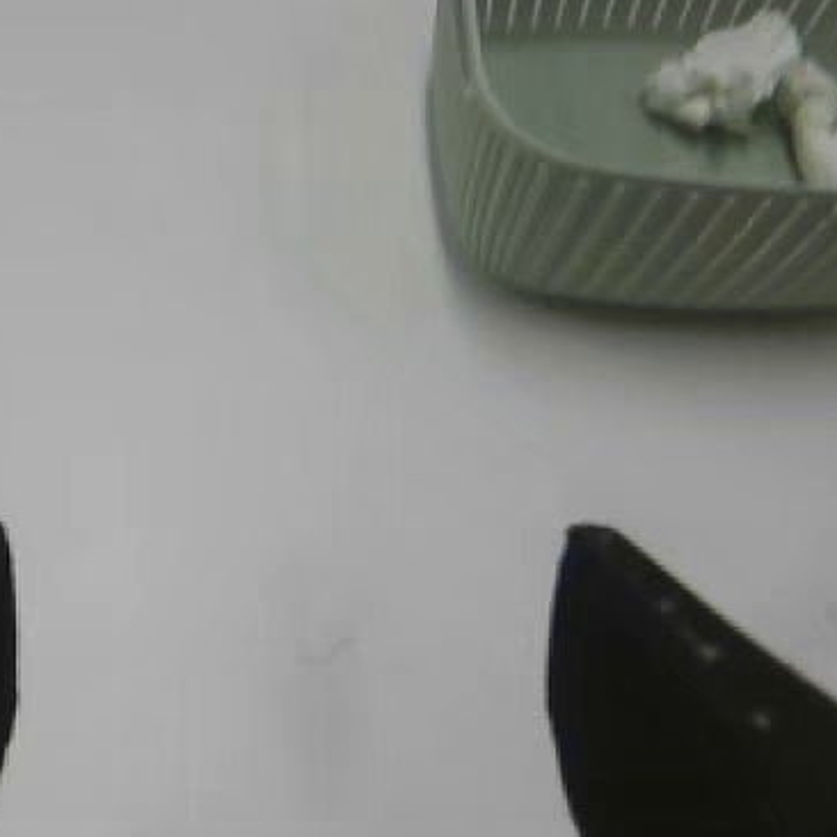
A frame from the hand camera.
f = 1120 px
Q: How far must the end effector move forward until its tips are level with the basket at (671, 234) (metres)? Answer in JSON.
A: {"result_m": 0.229}
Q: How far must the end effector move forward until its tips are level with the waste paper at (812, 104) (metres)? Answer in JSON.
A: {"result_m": 0.338}
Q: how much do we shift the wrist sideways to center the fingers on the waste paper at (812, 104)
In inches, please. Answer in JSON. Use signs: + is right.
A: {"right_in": 8.2}
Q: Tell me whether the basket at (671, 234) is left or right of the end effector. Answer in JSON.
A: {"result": "right"}
